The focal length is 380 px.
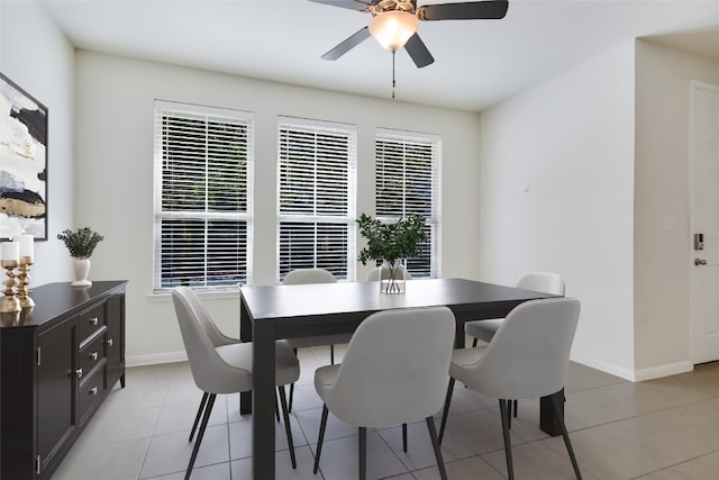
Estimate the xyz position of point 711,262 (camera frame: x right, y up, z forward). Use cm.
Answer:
(322, -21, 343)

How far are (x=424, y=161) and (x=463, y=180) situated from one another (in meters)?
0.58

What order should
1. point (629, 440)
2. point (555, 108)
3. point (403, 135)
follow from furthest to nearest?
point (403, 135) → point (555, 108) → point (629, 440)

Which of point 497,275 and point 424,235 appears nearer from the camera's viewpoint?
point 424,235

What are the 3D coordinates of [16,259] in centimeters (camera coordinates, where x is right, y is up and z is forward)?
(-168, -9, 184)

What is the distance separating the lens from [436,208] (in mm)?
4789

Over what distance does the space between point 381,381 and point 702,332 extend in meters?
3.63

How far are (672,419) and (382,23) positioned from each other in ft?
9.91

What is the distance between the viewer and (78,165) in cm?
328

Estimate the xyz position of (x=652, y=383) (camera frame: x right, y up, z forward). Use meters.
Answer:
(2.38, -1.17, 3.05)

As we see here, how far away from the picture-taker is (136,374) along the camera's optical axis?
3.23 meters

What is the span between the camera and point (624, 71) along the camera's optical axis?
3.16 metres

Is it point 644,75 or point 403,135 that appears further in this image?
point 403,135

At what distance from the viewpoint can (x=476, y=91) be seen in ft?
13.8

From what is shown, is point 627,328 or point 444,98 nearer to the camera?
point 627,328

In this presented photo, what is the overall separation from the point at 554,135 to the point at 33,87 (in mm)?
4374

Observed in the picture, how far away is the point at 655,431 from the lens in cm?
229

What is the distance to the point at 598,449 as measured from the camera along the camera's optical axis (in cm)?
209

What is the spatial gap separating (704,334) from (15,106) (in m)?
5.59

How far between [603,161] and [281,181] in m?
3.08

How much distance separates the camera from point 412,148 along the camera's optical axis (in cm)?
465

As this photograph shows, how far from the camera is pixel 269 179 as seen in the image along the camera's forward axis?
389 centimetres

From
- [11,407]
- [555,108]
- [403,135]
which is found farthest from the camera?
[403,135]
